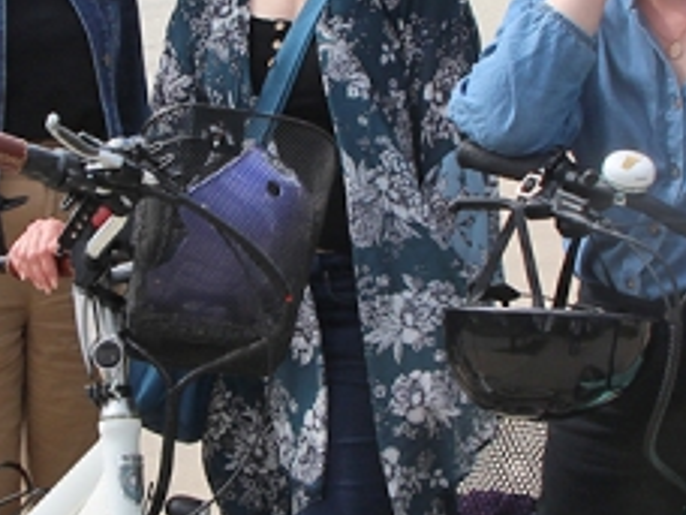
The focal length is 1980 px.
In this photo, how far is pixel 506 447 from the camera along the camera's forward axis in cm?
309

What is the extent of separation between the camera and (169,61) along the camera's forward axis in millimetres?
3278

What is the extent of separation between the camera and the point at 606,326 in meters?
2.43

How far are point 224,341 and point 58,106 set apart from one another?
3.29ft

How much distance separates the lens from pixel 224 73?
3.17 meters

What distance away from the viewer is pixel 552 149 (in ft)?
8.82

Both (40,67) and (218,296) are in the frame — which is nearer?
(218,296)

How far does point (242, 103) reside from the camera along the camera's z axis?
10.3 ft

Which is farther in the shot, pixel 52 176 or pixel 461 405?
pixel 461 405

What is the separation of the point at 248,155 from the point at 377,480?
28.2 inches

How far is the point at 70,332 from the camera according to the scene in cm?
345

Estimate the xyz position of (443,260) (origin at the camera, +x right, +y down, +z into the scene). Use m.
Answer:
(0.16, 0.00, 3.09)

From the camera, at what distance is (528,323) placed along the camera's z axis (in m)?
2.42

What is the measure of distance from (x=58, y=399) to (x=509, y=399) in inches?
48.1

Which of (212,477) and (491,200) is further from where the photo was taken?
(212,477)

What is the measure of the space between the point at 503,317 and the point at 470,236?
0.75 metres

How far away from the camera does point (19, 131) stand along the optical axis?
3.40 meters

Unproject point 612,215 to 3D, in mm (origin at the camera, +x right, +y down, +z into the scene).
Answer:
(373, -59, 2758)

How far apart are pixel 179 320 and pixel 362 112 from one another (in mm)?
665

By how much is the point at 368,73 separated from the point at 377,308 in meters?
0.37

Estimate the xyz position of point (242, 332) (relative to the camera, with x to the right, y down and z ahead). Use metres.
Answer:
(-0.13, 0.10, 2.56)
